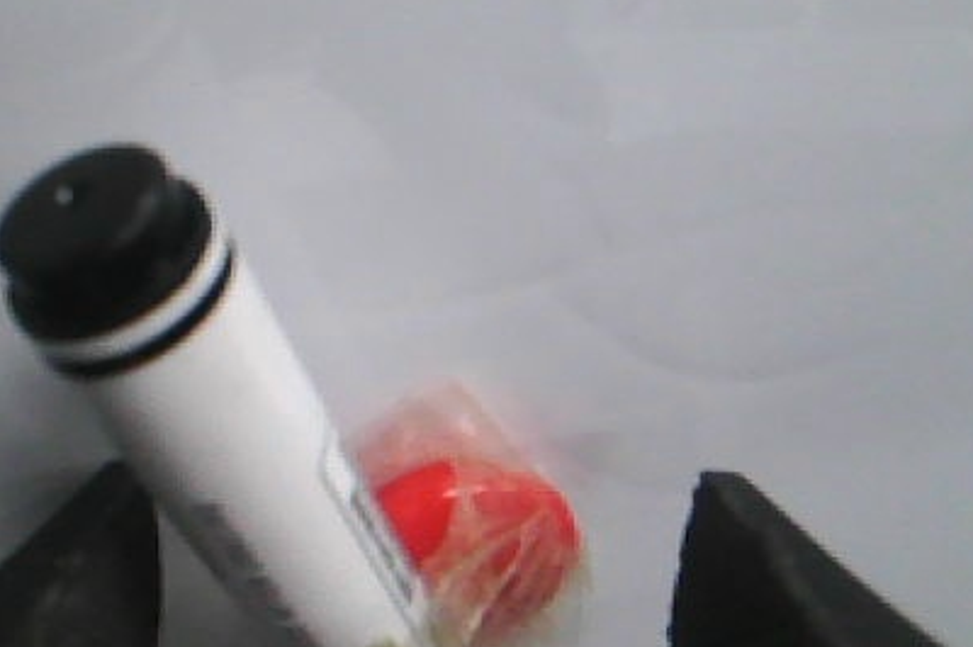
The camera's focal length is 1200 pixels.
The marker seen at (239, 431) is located 33mm from the end effector's fingertips.
